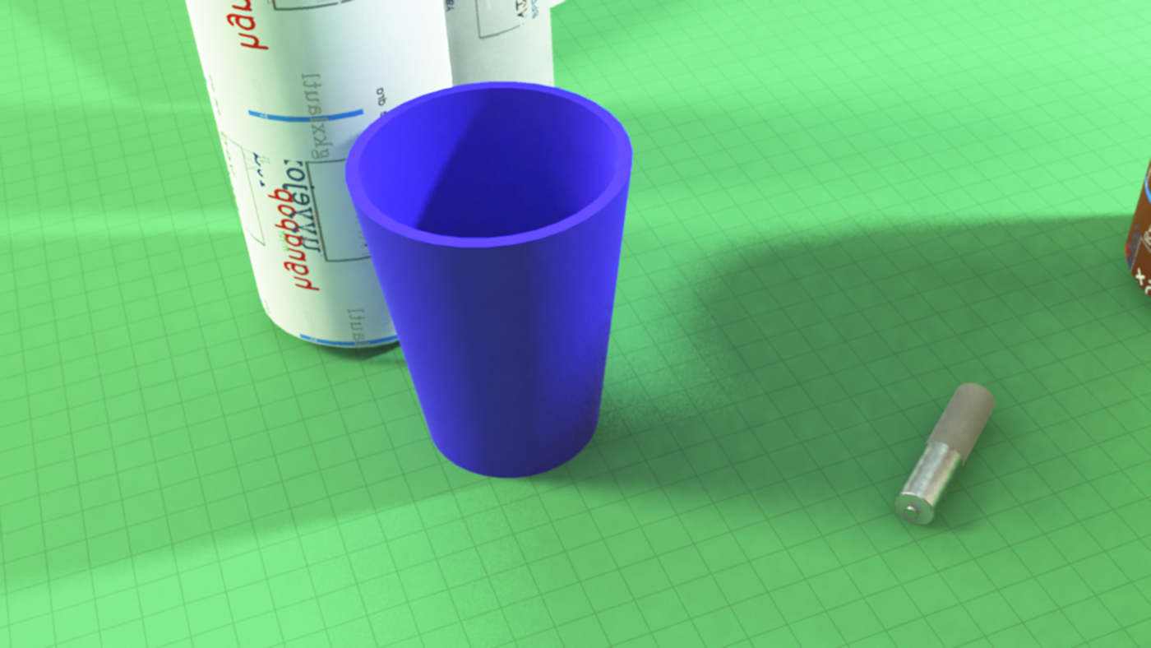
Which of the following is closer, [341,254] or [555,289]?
[555,289]

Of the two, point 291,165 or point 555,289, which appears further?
point 291,165

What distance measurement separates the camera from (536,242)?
28.9 centimetres

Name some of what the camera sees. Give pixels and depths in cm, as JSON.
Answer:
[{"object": "cup", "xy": [499, 299], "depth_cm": 30.0}]

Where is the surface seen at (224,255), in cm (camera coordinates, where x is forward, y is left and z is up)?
(42.4, 10.9, 2.1)

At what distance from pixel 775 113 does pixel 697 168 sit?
0.141 feet

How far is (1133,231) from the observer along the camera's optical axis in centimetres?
39.1

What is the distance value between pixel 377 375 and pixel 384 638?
0.088 metres

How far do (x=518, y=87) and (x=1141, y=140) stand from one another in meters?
0.232

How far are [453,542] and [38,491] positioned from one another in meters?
0.111

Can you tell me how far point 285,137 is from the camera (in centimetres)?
33.6

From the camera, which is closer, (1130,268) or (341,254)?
(341,254)

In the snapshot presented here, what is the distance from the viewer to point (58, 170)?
46.2 cm

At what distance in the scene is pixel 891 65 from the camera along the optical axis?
492 millimetres

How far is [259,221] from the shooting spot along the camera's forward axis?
1.185ft

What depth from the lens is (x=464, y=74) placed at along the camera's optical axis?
1.331 feet

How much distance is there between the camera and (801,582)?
32.2cm

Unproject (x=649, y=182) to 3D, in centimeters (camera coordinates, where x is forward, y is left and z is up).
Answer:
(44.4, -2.4, 4.6)
